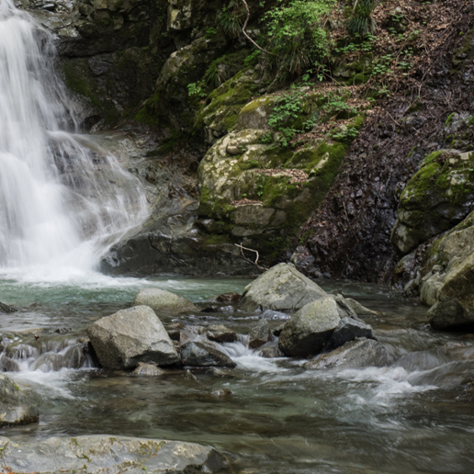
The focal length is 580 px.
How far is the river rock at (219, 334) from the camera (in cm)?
665.2
